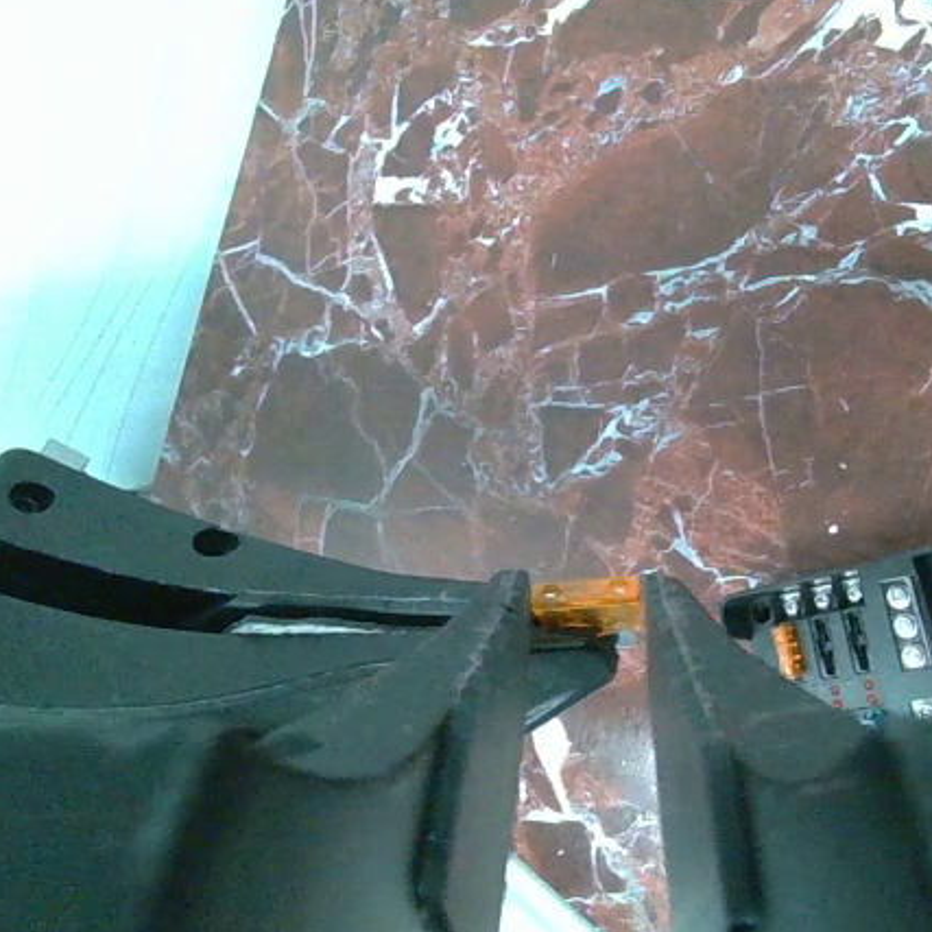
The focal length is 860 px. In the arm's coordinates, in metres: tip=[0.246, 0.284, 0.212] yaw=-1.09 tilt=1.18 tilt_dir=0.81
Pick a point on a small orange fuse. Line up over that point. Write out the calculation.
Small orange fuse: pixel (594, 605)
Where the gripper would land: (564, 591)
Gap right in the picture ≈ 0.005 m
Gap up in the picture ≈ -0.003 m
Picture right, in the arm's axes = (cos(yaw), sin(yaw)) = (cos(-1.09), sin(-1.09)) = (0.462, -0.887)
Picture up, in the arm's axes = (-sin(yaw), cos(yaw)) = (0.887, 0.462)
Move = gap right * picture right + gap up * picture up = 0.005 * (0.462, -0.887) + (-0.003) * (0.887, 0.462) = (0.000, -0.006) m
New position = tip + move = (0.246, 0.284) + (0.000, -0.006) = (0.246, 0.278) m
Length of the move = sqrt(0.000^2 + (-0.006)^2) = 0.006 m
Lined up before moving (within 0.02 m)? 0.006 < 0.02, so yes
